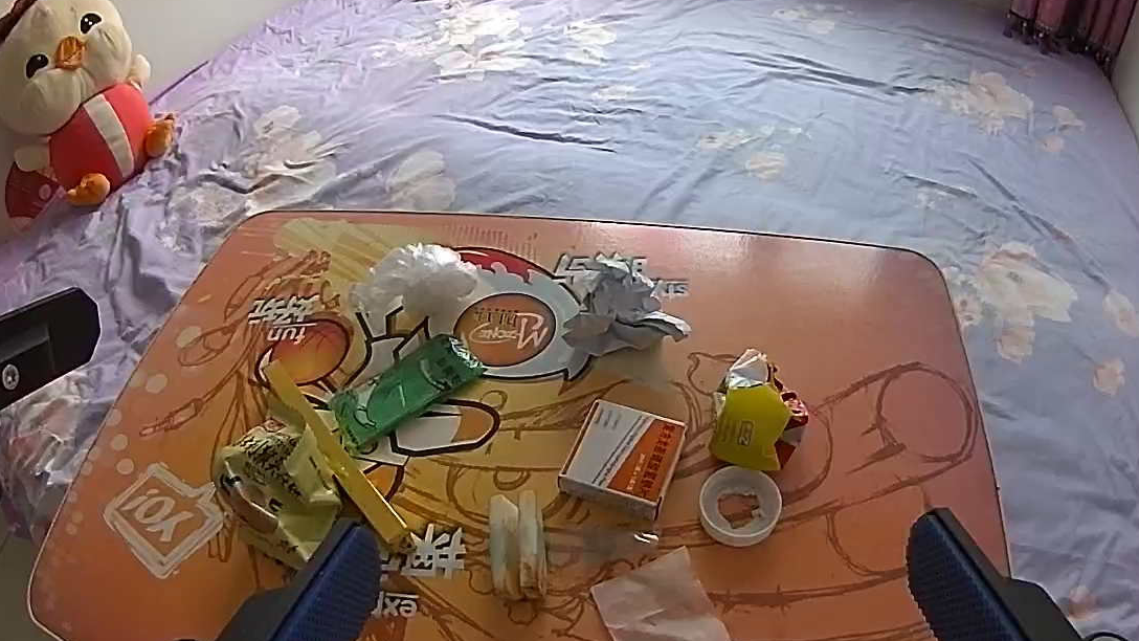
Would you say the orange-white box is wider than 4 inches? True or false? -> false
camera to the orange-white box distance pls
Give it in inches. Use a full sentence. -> The distance from the camera to the orange-white box is 12.2 inches.
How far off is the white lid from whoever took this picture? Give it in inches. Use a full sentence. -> The z-distance from the camera to the white lid is 12.3 inches.
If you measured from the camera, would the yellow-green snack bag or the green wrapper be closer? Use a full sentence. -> Out of the yellow-green snack bag and the green wrapper, closest to the camera is the yellow-green snack bag.
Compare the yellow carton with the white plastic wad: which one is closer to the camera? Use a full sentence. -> Looking at the yellow carton and the white plastic wad, what sits nearer the lens is the yellow carton.
